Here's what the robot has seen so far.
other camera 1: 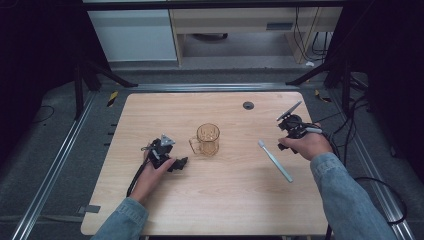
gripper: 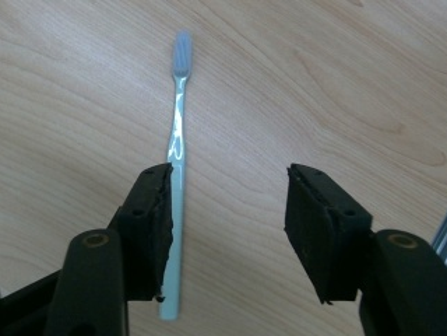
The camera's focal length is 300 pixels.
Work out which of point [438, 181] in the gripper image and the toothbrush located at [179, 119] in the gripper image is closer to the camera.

The toothbrush located at [179, 119] in the gripper image.

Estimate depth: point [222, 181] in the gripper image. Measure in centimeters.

20.7 cm.

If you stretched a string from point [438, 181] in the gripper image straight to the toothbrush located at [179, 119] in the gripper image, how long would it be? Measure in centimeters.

19.6 cm.

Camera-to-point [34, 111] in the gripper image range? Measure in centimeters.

18.7 cm.

